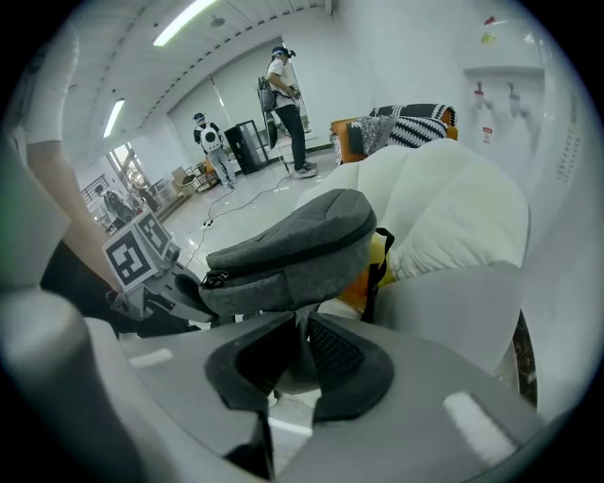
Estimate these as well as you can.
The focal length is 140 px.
The picture puts the point at <198, 201> at a depth of 2.69 m.
For the point at <320, 131> versus the point at <273, 158>, the deeper object is the point at <273, 158>.
A straight line from the point at <320, 131> to the point at <198, 201> would be 2.98 m long.
